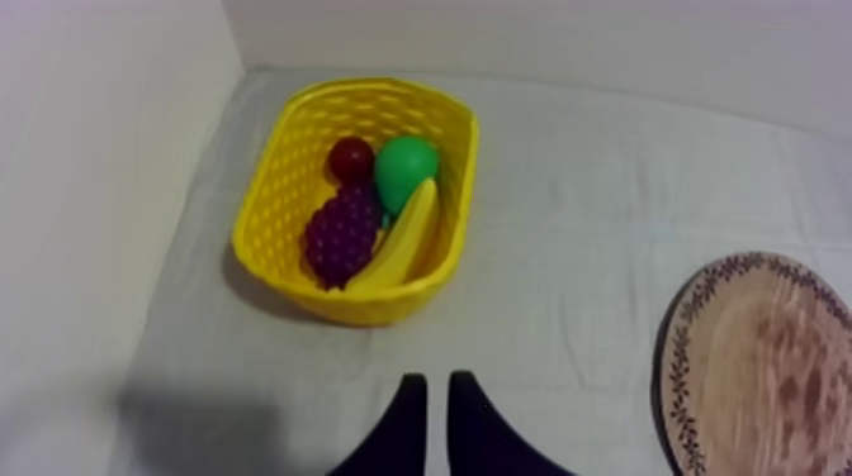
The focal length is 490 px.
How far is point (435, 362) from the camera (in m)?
0.44
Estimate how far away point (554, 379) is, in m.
0.43
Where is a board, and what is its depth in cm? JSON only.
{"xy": [761, 369], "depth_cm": 41.2}
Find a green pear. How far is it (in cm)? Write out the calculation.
Location: (406, 166)
Edge pixels: (378, 193), (429, 140)
Size in the image = √((429 − 378)² + (193 − 140)²) = 74 px
Real size ≈ 7.2 cm
Distance from the camera = focal length × real size ÷ size in the image = 490 × 7.2 ÷ 74 = 47.7 cm
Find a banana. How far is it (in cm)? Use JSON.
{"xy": [406, 241], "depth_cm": 44.2}
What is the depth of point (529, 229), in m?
0.50
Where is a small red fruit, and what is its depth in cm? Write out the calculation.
Location: (351, 158)
Edge pixels: (327, 160), (373, 160)
Size in the image = 373 − 327 = 46 px
Real size ≈ 4.8 cm
Distance from the camera = focal length × real size ÷ size in the image = 490 × 4.8 ÷ 46 = 51.1 cm
